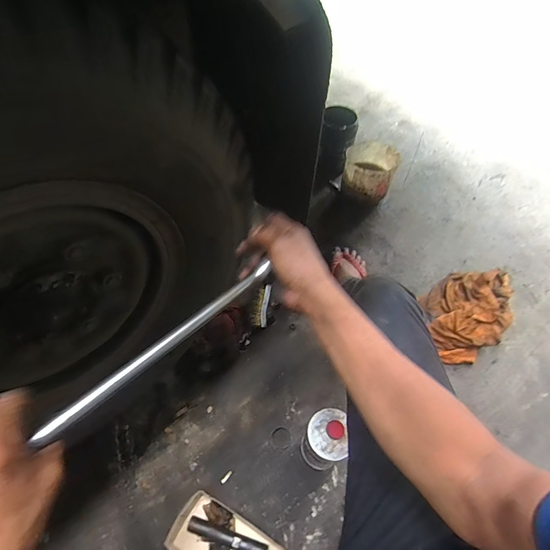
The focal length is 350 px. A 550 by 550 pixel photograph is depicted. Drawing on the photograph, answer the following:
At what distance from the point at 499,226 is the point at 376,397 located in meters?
0.979

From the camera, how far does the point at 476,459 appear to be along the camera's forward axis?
316 millimetres

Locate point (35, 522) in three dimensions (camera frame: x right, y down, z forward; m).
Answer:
(-0.162, 0.168, 0.240)

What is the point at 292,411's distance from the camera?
31.94 inches

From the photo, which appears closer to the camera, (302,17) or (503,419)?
(302,17)

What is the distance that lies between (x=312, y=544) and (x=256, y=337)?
1.422 ft

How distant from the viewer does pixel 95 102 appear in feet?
1.101

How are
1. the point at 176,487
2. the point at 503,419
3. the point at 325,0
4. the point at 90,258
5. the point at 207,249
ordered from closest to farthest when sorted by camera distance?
the point at 90,258 < the point at 207,249 < the point at 176,487 < the point at 503,419 < the point at 325,0

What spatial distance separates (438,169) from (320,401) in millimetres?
905

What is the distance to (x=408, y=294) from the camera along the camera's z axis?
1.618 feet

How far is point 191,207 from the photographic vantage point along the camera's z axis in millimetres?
525

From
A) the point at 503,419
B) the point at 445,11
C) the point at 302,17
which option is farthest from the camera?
the point at 445,11

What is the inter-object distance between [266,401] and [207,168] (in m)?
0.555

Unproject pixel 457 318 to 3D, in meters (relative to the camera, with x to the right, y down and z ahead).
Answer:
(0.454, 0.108, 0.879)

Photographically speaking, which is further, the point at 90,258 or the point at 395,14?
the point at 395,14

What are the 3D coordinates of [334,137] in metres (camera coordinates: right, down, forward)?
(0.188, -0.430, 1.110)

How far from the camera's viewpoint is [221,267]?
648mm

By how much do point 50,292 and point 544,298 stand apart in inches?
45.38

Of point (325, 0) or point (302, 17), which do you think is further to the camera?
point (325, 0)

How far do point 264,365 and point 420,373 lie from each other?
55.4 cm

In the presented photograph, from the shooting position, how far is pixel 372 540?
402mm

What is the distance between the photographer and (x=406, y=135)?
1319mm

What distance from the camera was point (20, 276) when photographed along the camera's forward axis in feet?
1.474
